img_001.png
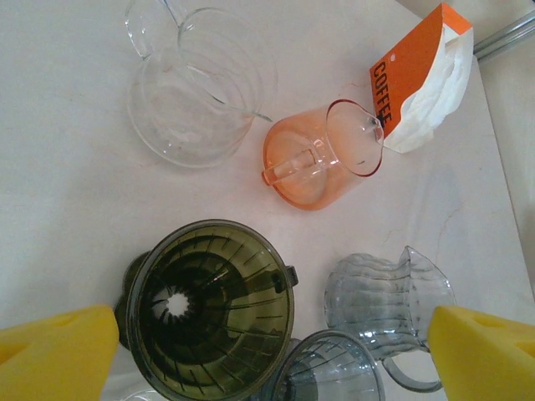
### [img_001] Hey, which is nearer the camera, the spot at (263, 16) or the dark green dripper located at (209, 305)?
The dark green dripper located at (209, 305)

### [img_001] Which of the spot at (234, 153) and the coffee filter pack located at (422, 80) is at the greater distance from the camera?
The coffee filter pack located at (422, 80)

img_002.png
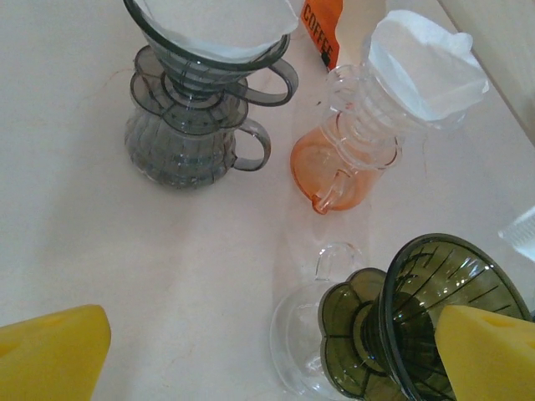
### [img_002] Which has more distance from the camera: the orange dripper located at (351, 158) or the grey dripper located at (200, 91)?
The orange dripper

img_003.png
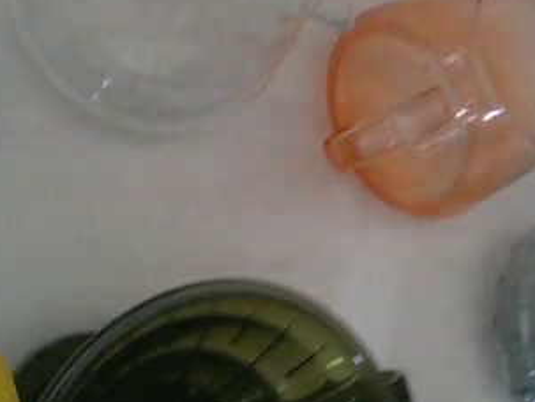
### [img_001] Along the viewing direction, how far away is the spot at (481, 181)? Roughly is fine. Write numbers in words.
Sixty-two centimetres

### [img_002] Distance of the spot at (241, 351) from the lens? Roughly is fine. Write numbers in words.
Twenty-nine centimetres

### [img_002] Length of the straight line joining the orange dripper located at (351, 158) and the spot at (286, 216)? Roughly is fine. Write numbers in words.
Ten centimetres

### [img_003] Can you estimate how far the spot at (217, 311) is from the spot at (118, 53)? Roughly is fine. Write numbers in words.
Twelve centimetres

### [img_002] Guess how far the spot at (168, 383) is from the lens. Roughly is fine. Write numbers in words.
Twenty-six centimetres

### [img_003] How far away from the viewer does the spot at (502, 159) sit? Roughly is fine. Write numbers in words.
Twenty-six centimetres

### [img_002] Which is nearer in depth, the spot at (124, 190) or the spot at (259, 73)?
The spot at (124, 190)

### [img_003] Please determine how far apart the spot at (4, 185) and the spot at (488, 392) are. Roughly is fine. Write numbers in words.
Twenty-three centimetres

